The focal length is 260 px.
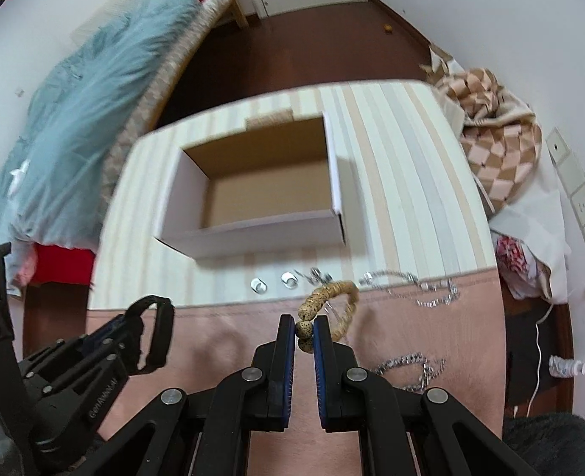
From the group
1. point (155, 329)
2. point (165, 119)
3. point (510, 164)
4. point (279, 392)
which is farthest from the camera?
point (165, 119)

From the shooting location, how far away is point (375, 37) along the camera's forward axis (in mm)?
1156

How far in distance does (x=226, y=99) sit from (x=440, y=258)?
127.1 centimetres

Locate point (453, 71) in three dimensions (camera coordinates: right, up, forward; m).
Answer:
(0.524, 0.572, 0.620)

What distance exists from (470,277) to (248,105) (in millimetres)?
399

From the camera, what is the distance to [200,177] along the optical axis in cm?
31.9

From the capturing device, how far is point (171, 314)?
0.579 feet

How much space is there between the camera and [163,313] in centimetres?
17.1

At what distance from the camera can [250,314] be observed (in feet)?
0.845

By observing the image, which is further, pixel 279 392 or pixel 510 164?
pixel 510 164

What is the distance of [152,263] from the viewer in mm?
317

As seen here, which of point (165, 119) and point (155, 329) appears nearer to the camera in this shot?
point (155, 329)

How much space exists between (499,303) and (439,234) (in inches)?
3.89

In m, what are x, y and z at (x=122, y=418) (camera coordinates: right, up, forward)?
(-0.240, -0.242, 0.239)

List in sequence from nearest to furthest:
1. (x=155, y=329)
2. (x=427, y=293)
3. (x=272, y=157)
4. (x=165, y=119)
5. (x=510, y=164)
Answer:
(x=155, y=329) → (x=427, y=293) → (x=272, y=157) → (x=510, y=164) → (x=165, y=119)

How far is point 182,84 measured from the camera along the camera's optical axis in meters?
1.392

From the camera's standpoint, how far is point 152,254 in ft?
1.058

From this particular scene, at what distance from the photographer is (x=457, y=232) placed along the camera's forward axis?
23.5 cm

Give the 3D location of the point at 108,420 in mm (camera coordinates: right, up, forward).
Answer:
(-279, -261, 243)

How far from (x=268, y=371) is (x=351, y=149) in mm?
286

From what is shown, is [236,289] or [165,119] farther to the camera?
[165,119]

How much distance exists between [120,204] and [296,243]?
13.36 inches

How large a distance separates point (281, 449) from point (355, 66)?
1.387 meters
